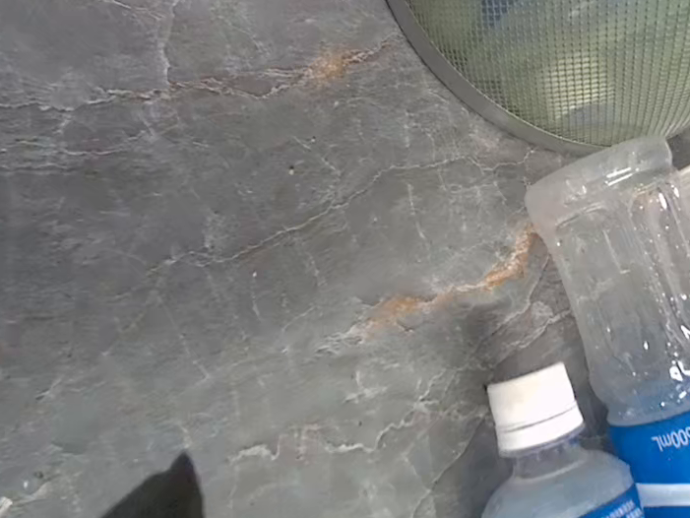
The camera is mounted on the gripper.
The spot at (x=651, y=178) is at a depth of 25 cm.
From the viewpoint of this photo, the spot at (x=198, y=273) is 26 cm away.
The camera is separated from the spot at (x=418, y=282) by 28 cm.
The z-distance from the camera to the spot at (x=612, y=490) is 22 cm.
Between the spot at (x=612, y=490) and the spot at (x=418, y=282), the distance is 10 cm.
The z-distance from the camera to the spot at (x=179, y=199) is 27 cm.
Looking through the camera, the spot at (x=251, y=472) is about 26 cm away.
